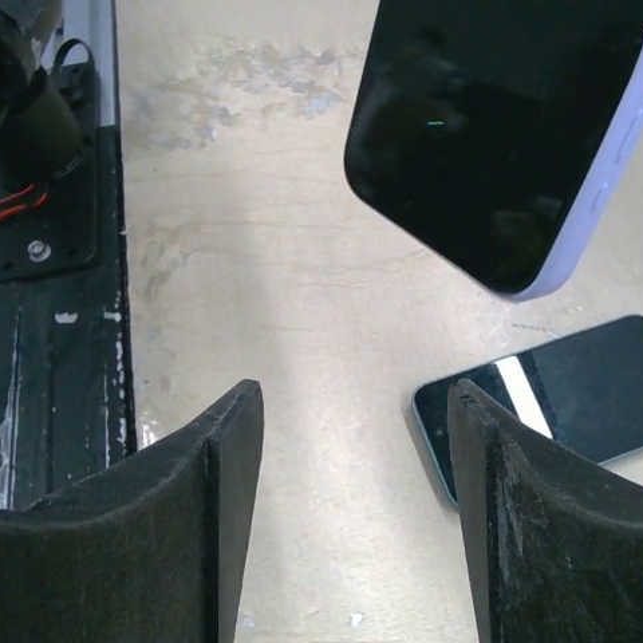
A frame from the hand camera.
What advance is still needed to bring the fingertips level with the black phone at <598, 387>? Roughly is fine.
Around 9 cm to go.

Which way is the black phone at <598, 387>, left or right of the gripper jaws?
right

